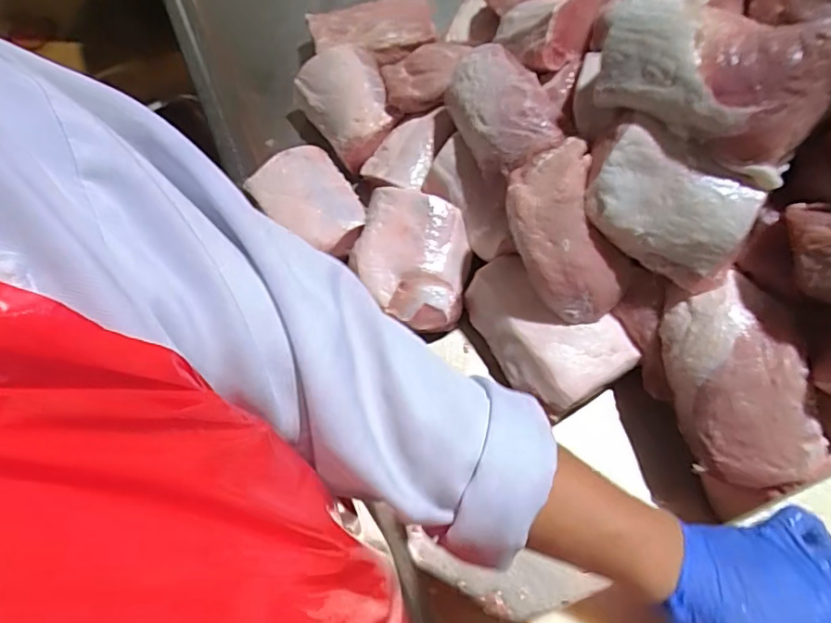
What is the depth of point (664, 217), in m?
0.496
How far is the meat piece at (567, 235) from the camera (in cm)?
56.5
